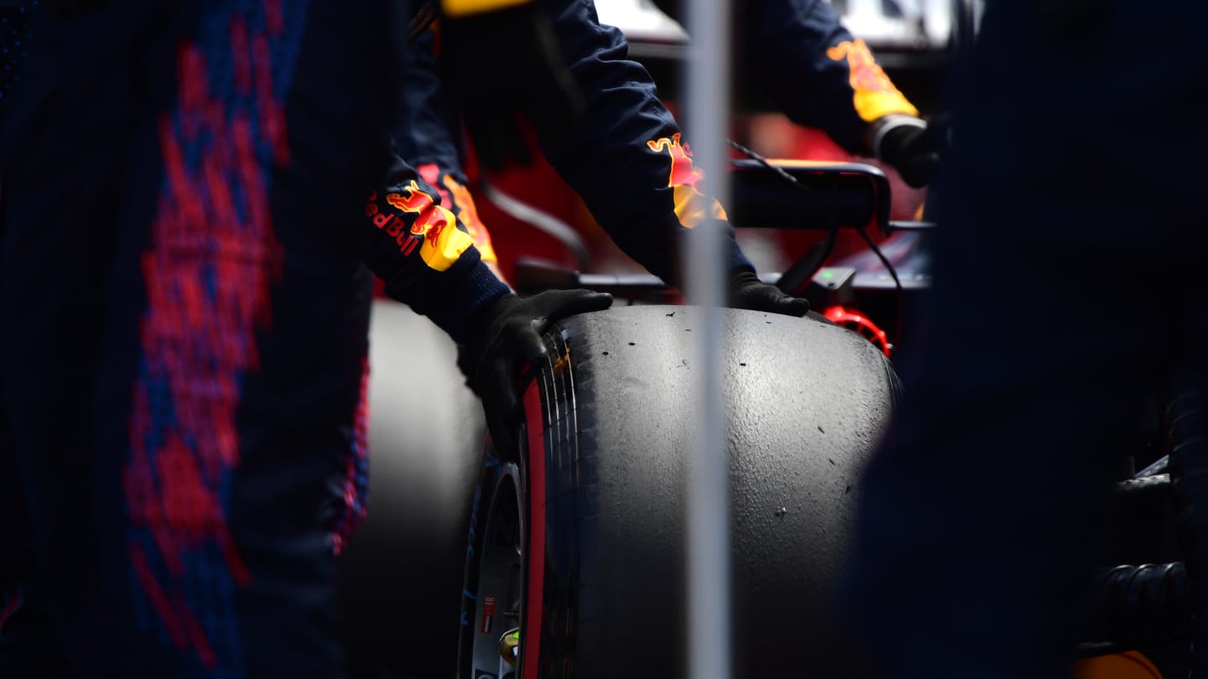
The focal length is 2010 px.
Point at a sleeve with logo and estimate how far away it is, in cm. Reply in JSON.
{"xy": [425, 252], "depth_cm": 241.7}
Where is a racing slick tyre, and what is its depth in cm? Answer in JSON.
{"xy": [628, 498], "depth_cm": 199.2}
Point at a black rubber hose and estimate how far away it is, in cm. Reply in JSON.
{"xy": [1141, 604], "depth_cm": 222.8}
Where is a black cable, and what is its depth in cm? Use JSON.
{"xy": [832, 231], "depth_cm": 263.6}
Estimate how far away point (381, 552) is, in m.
2.708
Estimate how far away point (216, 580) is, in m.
1.712
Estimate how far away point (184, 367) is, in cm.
172.0
